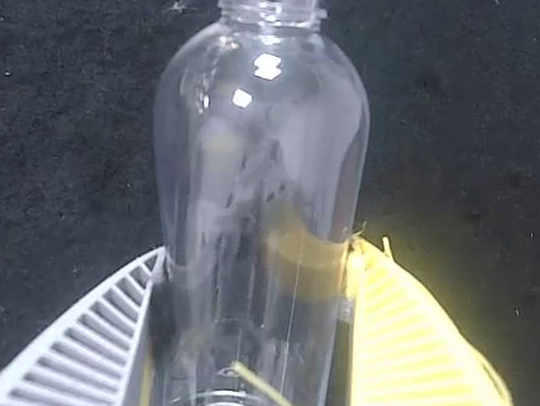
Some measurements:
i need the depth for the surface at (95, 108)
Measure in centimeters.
21.6 centimeters
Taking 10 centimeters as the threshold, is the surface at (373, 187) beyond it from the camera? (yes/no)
yes
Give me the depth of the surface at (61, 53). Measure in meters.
0.225 meters
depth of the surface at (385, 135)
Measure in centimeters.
24.2 centimeters
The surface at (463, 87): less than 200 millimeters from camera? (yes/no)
no
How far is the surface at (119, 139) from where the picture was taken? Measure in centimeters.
21.1 centimeters
